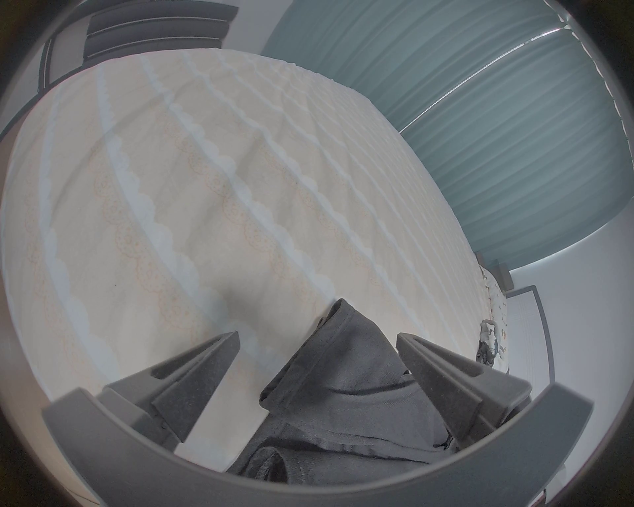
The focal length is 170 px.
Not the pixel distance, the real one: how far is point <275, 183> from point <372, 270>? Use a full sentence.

The distance from point <275, 183> to point <372, 270> is 5.7 inches.

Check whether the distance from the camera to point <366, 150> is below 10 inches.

Nope.

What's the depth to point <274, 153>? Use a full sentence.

Looking through the camera, point <274, 153> is about 6.8 inches away.

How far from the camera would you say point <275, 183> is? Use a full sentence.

The scene depth at point <275, 183> is 6.3 inches.

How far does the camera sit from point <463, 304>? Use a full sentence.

The z-distance from the camera to point <463, 304> is 16.5 inches.

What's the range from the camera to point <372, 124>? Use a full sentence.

From the viewpoint of this photo, point <372, 124> is 20.8 inches away.

